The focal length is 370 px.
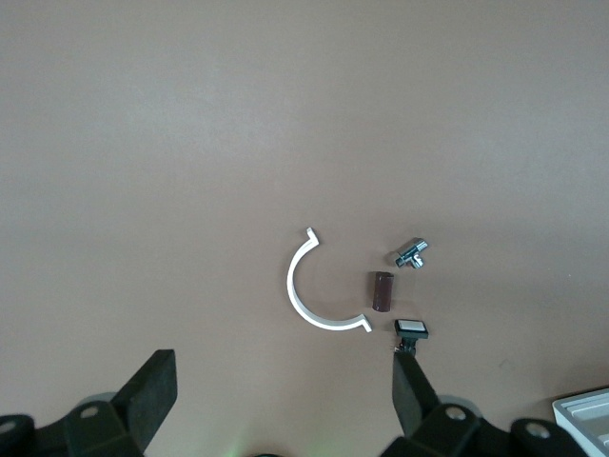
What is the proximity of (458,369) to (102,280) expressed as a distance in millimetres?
647

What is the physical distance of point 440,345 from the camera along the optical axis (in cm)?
63.9

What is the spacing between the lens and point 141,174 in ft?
1.999

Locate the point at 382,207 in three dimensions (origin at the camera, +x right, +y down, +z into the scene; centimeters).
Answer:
(12.1, -4.1, 60.1)

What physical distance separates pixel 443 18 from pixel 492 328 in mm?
505

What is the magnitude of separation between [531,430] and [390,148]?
526 millimetres

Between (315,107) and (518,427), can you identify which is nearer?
(518,427)

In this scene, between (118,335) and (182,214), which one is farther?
(118,335)

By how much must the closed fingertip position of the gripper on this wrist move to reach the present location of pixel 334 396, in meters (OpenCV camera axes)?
(0.059, 0.235, 0.501)

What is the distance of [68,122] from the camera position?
0.599 m

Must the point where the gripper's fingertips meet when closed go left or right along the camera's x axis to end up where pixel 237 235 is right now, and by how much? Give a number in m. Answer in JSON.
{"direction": "left", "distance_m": 0.107}

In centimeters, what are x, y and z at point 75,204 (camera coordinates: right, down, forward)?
(-39.5, -4.8, 62.4)

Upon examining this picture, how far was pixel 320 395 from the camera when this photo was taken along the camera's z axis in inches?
26.24

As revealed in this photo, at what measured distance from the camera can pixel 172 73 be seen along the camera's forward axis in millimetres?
578

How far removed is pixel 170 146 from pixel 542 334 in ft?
2.303

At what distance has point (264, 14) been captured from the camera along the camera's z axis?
1.824ft

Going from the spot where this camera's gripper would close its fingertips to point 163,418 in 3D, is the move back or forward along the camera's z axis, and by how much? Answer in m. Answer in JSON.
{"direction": "back", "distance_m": 0.025}

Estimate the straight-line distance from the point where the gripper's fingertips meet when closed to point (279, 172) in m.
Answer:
0.464

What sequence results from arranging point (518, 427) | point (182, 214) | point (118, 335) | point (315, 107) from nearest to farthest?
point (518, 427), point (315, 107), point (182, 214), point (118, 335)

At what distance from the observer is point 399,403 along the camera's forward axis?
139 millimetres

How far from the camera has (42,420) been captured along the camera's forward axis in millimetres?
702

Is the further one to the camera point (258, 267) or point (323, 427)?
point (323, 427)

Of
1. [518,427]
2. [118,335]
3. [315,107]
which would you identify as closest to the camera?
[518,427]

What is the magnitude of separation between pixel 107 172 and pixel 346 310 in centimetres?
46.6

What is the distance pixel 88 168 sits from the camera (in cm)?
61.2

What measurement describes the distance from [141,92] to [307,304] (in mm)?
440

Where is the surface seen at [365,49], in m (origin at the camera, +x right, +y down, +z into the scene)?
(0.089, -0.279, 0.558)
